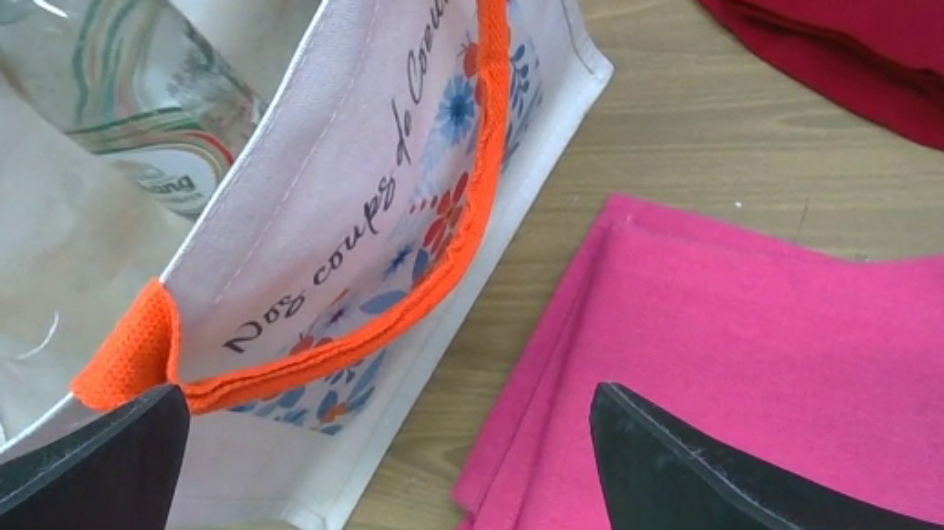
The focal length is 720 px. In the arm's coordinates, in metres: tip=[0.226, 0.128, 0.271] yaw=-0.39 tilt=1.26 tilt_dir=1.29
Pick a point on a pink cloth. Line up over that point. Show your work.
Pink cloth: at (835, 368)
Going straight down, the gripper lands at: (550, 506)
Gap right in the image ≈ 0.137 m
Gap up in the image ≈ 0.058 m
Image right, in the arm's axes = (cos(yaw), sin(yaw)) = (cos(-0.39), sin(-0.39)) = (0.925, -0.380)
Image up, in the arm's axes = (-sin(yaw), cos(yaw)) = (0.380, 0.925)
Move = gap right * image right + gap up * image up = 0.137 * (0.925, -0.380) + 0.058 * (0.380, 0.925) = (0.149, 0.002) m
New position = tip + move = (0.226, 0.128) + (0.149, 0.002) = (0.375, 0.130) m
Length of the move = sqrt(0.149^2 + 0.002^2) = 0.149 m
Lined up before the move (within 0.02 m)? 0.149 >= 0.02, so no
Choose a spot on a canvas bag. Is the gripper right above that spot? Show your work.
Canvas bag: at (30, 294)
Going straight down, the gripper lands at: (550, 506)
Gap right in the image ≈ -0.219 m
Gap up in the image ≈ 0.095 m
Image right, in the arm's axes = (cos(yaw), sin(yaw)) = (cos(-0.39), sin(-0.39)) = (0.925, -0.380)
Image up, in the arm's axes = (-sin(yaw), cos(yaw)) = (0.380, 0.925)
Move = gap right * image right + gap up * image up = -0.219 * (0.925, -0.380) + 0.095 * (0.380, 0.925) = (-0.166, 0.171) m
New position = tip + move = (0.226, 0.128) + (-0.166, 0.171) = (0.060, 0.299) m
Length of the move = sqrt((-0.166)^2 + 0.171^2) = 0.238 m
Lined up (within 0.02 m)? 0.238 >= 0.02, so no
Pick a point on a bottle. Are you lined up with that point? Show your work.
Bottle: at (106, 59)
Going straight down, the gripper lands at: (550, 506)
Gap right in the image ≈ -0.111 m
Gap up in the image ≈ 0.135 m
Image right, in the arm's axes = (cos(yaw), sin(yaw)) = (cos(-0.39), sin(-0.39)) = (0.925, -0.380)
Image up, in the arm's axes = (-sin(yaw), cos(yaw)) = (0.380, 0.925)
Move = gap right * image right + gap up * image up = -0.111 * (0.925, -0.380) + 0.135 * (0.380, 0.925) = (-0.051, 0.167) m
New position = tip + move = (0.226, 0.128) + (-0.051, 0.167) = (0.175, 0.295) m
Length of the move = sqrt((-0.051)^2 + 0.167^2) = 0.175 m
Lined up (within 0.02 m)? 0.175 >= 0.02, so no
